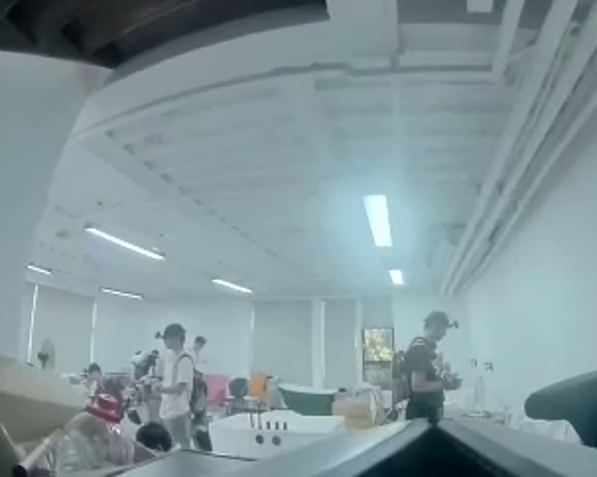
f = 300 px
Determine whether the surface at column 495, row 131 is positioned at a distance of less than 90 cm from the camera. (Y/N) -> N
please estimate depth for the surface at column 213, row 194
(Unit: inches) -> 124.5
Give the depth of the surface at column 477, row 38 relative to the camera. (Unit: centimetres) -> 110.9
